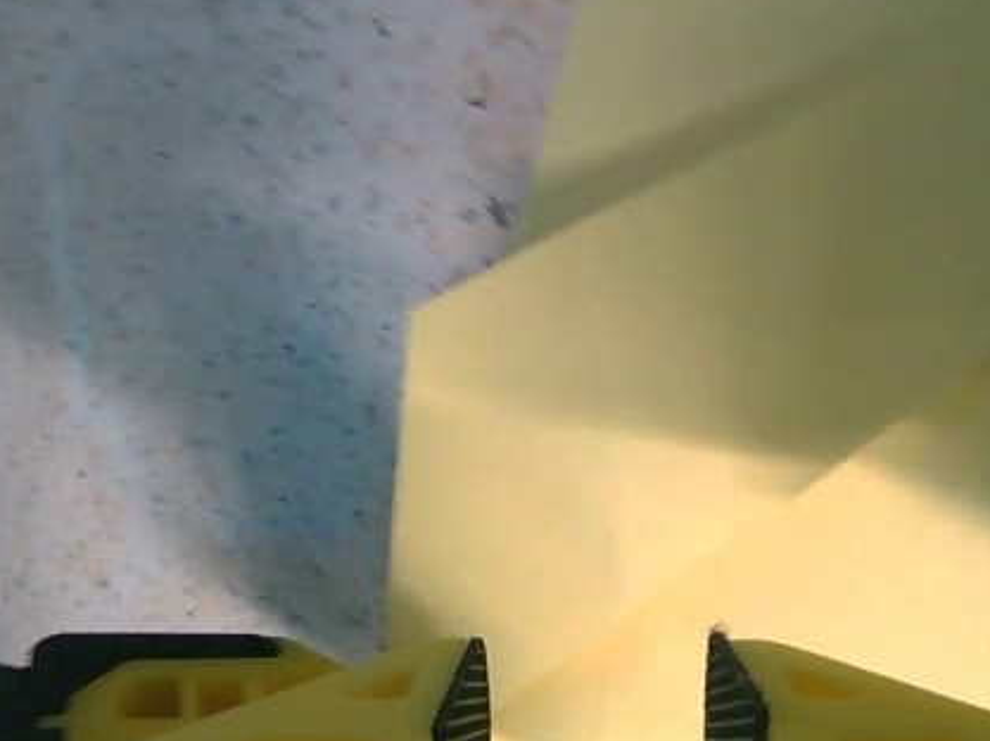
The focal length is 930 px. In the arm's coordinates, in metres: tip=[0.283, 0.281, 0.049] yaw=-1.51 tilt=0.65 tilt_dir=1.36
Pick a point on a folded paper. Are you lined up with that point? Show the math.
Folded paper: at (891, 378)
Going straight down, the gripper lands at: (769, 531)
Gap right in the image ≈ 0.015 m
Gap up in the image ≈ 0.024 m
Image right, in the arm's axes = (cos(yaw), sin(yaw)) = (cos(-1.51), sin(-1.51)) = (0.061, -0.998)
Image up, in the arm's axes = (-sin(yaw), cos(yaw)) = (0.998, 0.061)
Move = gap right × image right + gap up × image up = 0.015 × (0.061, -0.998) + 0.024 × (0.998, 0.061) = (0.025, -0.014) m
Goal = tip + move = (0.283, 0.281) + (0.025, -0.014) = (0.308, 0.267) m
Length of the move = √(0.025² + (-0.014)²) = 0.029 m
Lined up (within 0.02 m)? 0.029 ≥ 0.02, so no
